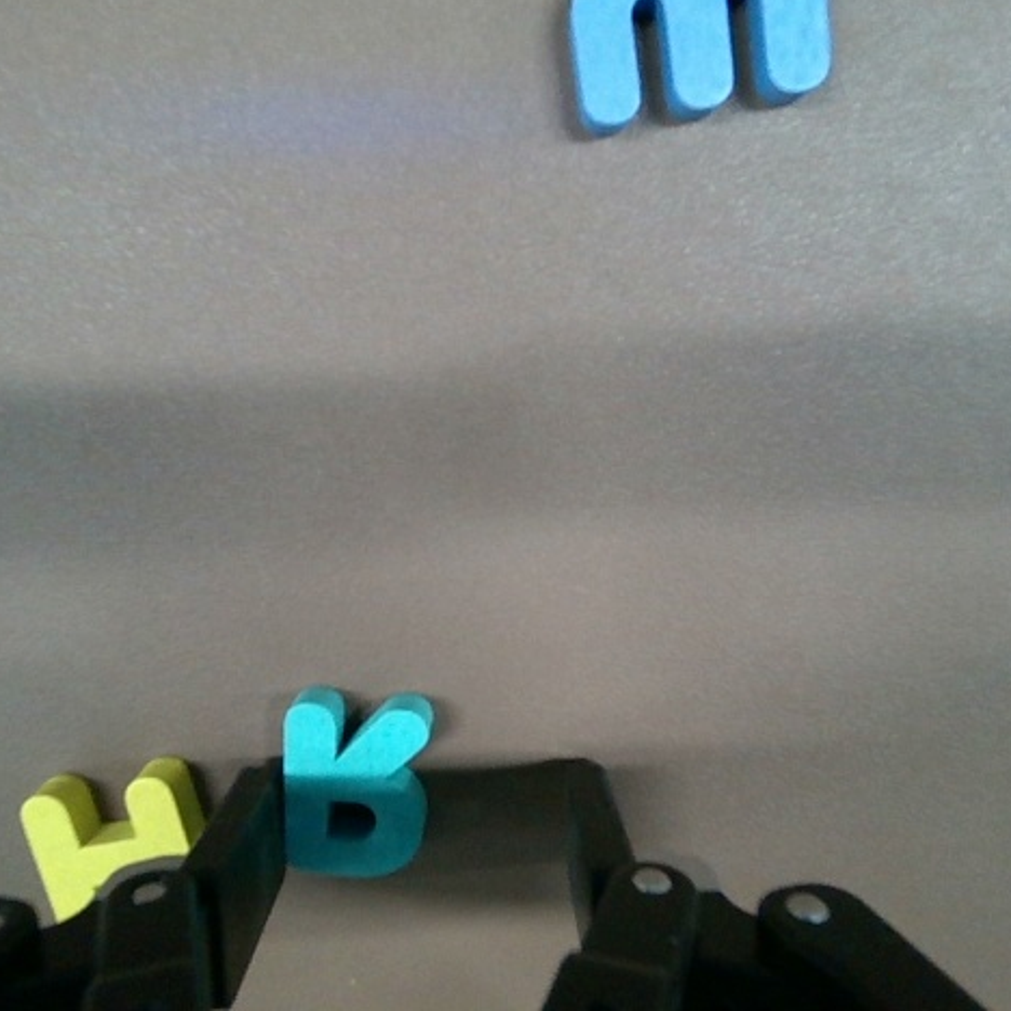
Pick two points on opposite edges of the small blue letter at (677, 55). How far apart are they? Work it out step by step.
Physical size ≈ 3.8 cm
Edge pixels: (573, 55), (830, 55)
Size in the image = 830 - 573 = 257 px
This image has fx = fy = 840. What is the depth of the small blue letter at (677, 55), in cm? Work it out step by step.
Depth = focal length × physical size / size in the image = 840 × 3.8 / 257 = 12.4 cm
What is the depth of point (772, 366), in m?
0.138
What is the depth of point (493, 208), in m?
0.134
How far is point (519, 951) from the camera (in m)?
0.163
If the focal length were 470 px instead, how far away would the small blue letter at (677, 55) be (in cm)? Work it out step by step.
Depth = focal length × physical size / size in the image = 470 × 3.8 / 257 = 6.9 cm
